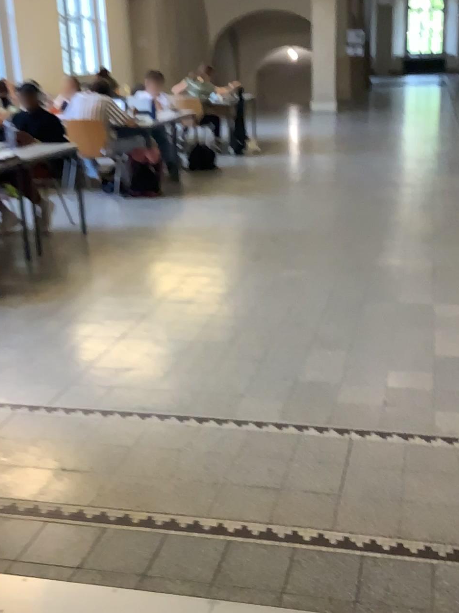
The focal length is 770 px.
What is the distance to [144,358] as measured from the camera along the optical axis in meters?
3.82

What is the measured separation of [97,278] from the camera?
16.3 ft

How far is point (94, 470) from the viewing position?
2.82 m

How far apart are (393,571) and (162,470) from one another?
3.12 feet

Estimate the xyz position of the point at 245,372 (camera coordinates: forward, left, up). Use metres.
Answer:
(3.61, -0.08, -0.31)

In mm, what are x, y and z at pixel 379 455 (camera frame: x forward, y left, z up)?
(2844, -555, -552)

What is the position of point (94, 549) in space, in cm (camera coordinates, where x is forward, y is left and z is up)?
(240, 41, -74)

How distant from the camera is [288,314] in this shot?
429cm

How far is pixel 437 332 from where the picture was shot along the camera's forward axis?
3.94m

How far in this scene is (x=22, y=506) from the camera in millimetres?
2601

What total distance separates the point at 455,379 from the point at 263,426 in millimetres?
946

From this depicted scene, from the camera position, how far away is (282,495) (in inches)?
103

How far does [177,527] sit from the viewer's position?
96.8 inches

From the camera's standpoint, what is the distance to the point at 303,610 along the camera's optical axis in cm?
205
